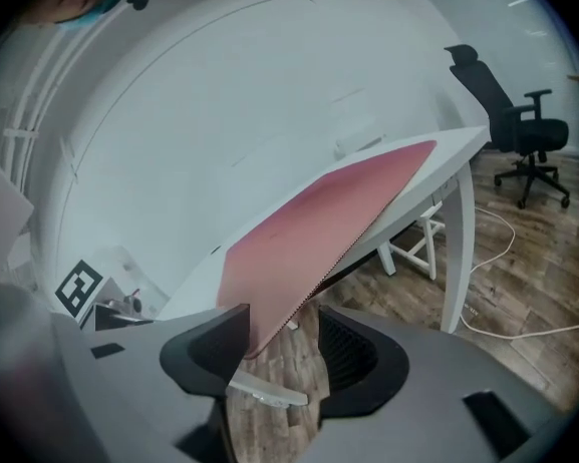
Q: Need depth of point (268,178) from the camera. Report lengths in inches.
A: 30.8 inches
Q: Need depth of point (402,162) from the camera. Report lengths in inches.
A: 7.6 inches
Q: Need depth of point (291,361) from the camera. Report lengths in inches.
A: 28.1 inches
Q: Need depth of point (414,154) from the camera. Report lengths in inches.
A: 7.4 inches
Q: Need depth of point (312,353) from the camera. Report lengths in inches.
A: 27.0 inches
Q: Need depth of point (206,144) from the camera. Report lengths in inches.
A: 27.5 inches
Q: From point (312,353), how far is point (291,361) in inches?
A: 5.7 inches
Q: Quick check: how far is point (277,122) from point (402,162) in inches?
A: 29.3 inches
